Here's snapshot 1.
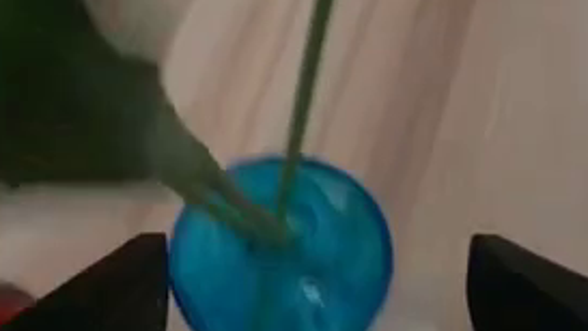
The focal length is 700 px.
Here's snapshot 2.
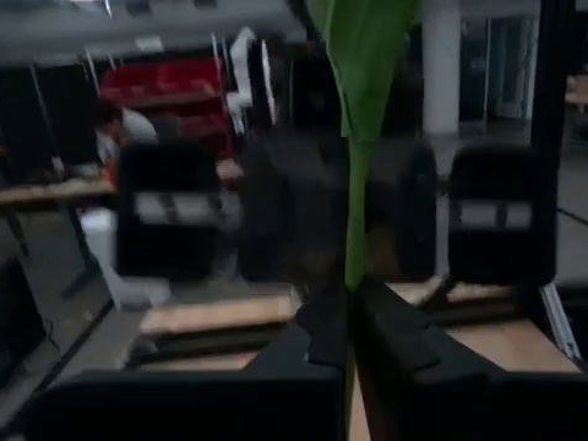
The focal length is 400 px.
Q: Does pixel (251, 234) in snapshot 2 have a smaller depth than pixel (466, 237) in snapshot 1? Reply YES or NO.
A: YES.
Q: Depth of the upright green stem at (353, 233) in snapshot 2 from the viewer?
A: ~100mm.
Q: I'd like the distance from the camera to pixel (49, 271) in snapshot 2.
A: ~3271mm.
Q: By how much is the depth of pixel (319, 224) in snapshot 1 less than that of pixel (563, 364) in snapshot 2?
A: 375mm.
